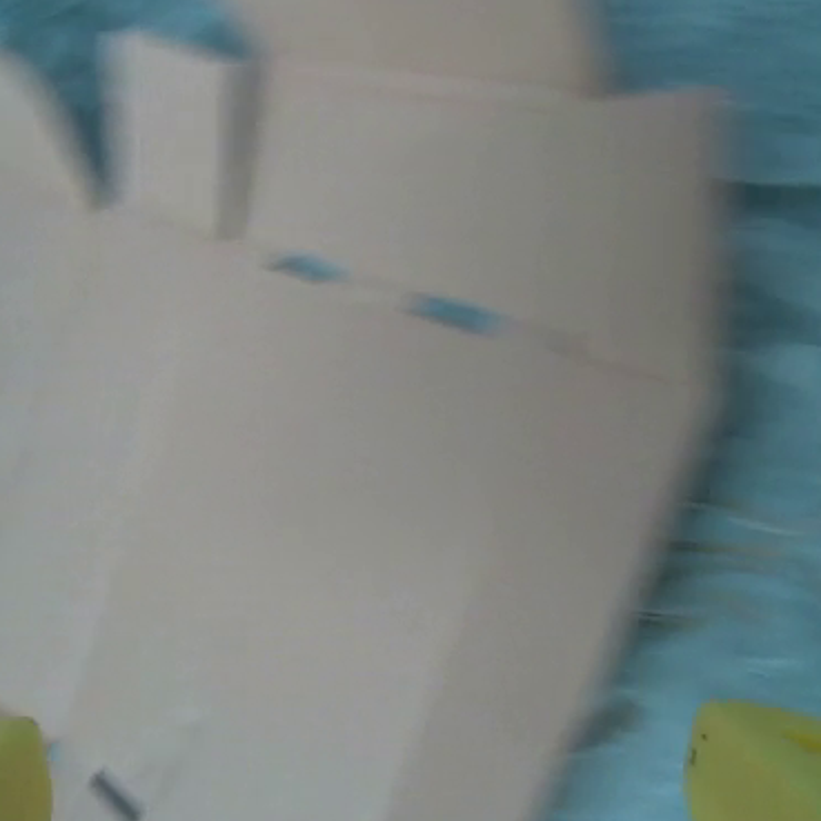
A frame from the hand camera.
In this image, is the paper box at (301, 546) less than 5cm from the tips of the fingers? Answer yes or no. -> no
